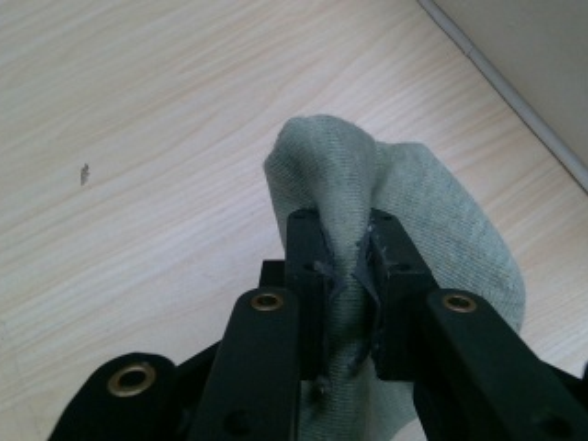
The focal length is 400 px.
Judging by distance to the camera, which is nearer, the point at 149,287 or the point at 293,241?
the point at 293,241

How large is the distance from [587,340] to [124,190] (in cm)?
28.8

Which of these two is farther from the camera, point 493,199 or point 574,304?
point 493,199

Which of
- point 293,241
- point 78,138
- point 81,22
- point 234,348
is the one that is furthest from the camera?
point 81,22

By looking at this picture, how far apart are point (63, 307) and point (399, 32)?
0.957 ft

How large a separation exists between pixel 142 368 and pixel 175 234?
198 mm

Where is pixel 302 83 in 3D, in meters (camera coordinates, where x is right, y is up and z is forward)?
(0.006, 0.097, 0.281)

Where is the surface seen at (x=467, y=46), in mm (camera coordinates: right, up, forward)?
(119, 120, 270)

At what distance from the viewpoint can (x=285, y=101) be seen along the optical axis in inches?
10.93

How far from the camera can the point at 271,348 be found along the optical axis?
62mm

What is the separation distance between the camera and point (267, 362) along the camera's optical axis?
0.192 feet

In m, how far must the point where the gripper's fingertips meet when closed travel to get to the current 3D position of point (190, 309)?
0.150

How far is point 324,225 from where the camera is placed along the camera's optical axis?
0.101 meters

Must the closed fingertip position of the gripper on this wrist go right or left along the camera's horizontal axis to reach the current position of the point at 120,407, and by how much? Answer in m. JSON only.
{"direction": "left", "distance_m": 0.037}

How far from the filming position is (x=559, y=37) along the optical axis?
200 millimetres

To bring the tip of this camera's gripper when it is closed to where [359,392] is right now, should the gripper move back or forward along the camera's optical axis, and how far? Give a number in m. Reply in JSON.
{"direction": "back", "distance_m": 0.022}

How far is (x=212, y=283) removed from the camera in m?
0.239

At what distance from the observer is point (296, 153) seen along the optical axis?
0.369 feet

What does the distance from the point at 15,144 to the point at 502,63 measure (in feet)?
1.106

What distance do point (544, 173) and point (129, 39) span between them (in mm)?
312

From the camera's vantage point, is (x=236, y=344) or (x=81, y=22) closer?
(x=236, y=344)

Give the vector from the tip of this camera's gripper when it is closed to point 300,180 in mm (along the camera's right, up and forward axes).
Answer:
(-11, 19, 6)

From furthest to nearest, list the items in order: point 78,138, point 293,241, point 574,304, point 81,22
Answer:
1. point 81,22
2. point 78,138
3. point 574,304
4. point 293,241

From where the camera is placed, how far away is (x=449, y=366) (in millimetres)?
62

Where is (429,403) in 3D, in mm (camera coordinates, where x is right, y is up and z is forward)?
(25, -34, 74)

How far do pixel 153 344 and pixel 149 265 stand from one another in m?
0.047

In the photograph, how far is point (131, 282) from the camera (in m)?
0.245
